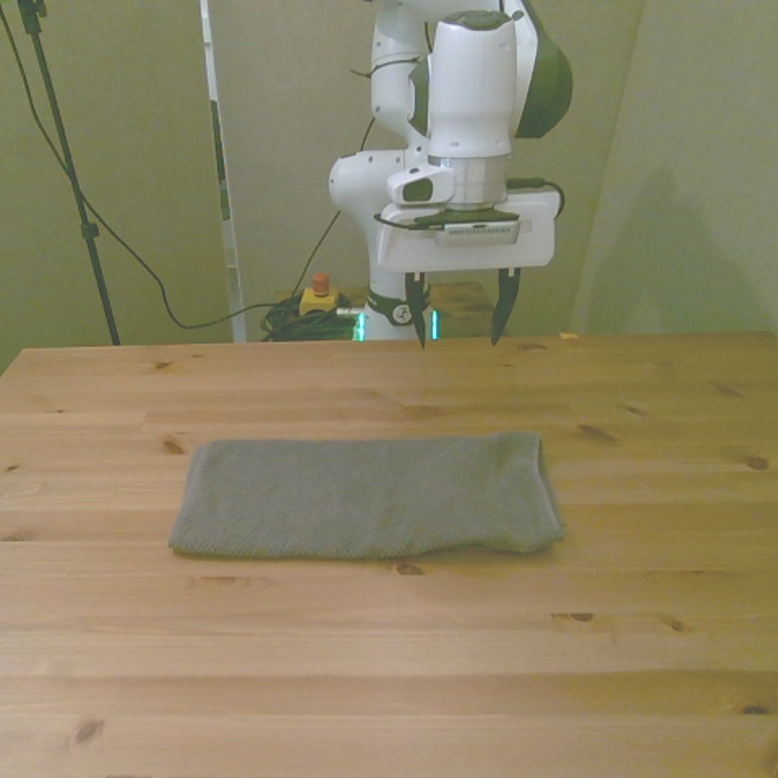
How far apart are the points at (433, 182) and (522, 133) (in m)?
0.153
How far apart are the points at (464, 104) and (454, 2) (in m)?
0.273
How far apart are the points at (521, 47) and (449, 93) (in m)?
0.154
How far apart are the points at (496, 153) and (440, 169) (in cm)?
5.7
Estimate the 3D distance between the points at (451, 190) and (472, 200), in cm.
2.4
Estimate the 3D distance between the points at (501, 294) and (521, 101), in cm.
20.8
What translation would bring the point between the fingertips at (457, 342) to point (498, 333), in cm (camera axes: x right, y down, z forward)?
4.4, -1.0, -1.9
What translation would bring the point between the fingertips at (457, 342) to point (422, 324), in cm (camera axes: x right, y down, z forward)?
-4.8, -2.0, -2.2
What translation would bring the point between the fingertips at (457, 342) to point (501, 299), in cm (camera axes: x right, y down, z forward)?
4.2, -4.8, -3.9
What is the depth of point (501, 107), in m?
0.626
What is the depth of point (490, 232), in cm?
70.7
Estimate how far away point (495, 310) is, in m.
0.759
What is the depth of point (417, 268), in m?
0.724
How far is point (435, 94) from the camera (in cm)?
64.4
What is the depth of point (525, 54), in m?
0.696
